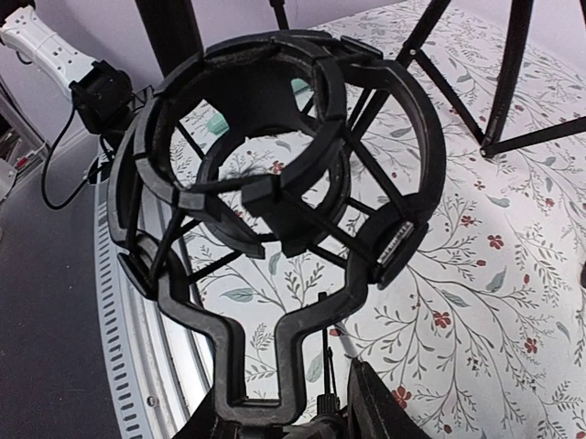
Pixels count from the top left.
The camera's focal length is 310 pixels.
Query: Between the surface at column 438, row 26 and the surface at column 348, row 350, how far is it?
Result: My estimate is 62.3 cm.
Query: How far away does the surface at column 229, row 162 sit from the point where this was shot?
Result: About 39.3 cm from the camera.
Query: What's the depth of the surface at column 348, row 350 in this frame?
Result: I'd estimate 23.8 cm.
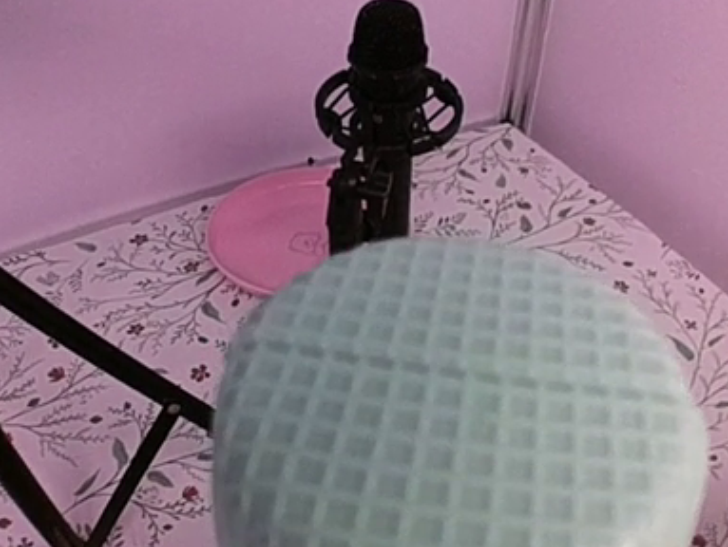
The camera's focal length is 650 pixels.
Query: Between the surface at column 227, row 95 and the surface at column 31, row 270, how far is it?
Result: My estimate is 27.2 cm.
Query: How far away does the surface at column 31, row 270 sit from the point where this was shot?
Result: About 59.6 cm from the camera.
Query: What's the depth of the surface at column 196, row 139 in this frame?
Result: I'd estimate 67.7 cm.
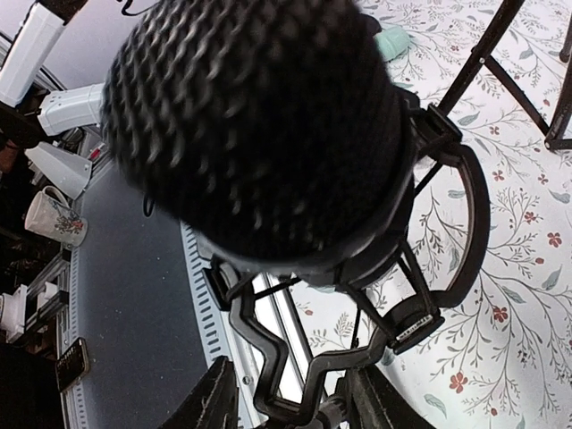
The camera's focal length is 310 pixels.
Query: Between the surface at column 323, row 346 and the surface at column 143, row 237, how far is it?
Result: My estimate is 36.1 cm.
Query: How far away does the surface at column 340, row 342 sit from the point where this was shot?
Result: About 28.3 cm from the camera.
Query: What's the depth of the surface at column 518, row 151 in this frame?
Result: I'd estimate 27.2 cm.
